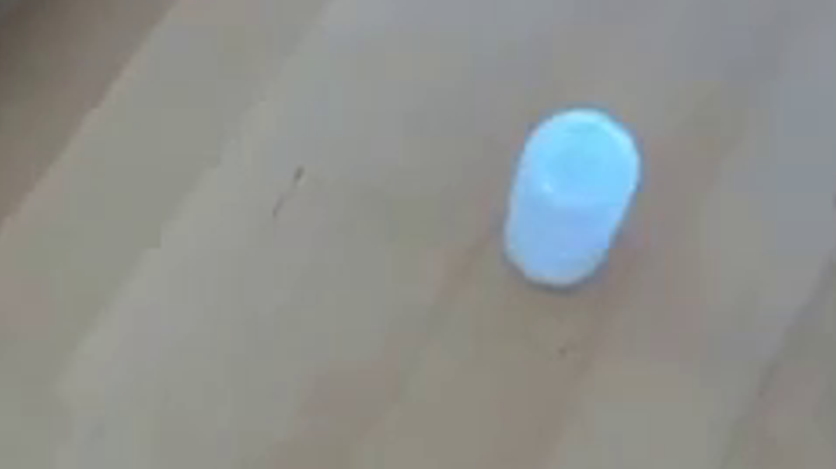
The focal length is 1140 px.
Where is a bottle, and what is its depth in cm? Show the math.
Position in the image: (575, 194)
Opposite edges: (516, 180), (625, 216)
Apparent size = sqrt((625 - 516)^2 + (216 - 180)^2) = 115 px
Real size: about 3.2 cm
Distance = focal length * real size / apparent size = 1140 * 3.2 / 115 = 31.7 cm
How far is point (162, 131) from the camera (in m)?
0.387
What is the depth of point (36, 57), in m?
0.396
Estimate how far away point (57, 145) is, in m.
0.388
